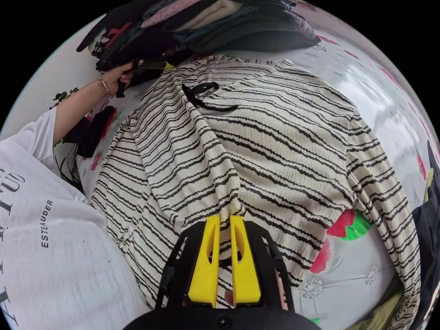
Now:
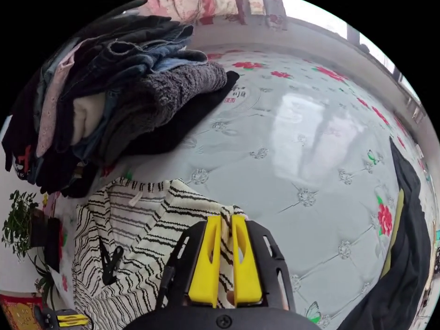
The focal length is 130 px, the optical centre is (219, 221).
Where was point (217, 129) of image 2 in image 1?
[310, 55]
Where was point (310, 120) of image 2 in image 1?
out of view
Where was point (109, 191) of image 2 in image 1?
[205, 63]
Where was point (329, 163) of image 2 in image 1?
out of view
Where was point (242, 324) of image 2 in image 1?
on the gripper
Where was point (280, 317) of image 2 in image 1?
on the gripper
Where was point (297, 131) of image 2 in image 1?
out of view
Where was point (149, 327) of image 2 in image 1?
on the gripper
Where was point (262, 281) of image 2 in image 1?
on the gripper
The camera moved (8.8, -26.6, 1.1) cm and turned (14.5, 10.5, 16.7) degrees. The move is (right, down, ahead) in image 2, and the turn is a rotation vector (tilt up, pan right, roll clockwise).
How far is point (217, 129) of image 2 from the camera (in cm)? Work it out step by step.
In image 1: (310, 55)
Lens distortion: too large to triangulate
Depth ≈ 24.2 cm
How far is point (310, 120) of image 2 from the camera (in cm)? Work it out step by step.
In image 1: out of view, so can't triangulate
Depth ≈ 21.3 cm
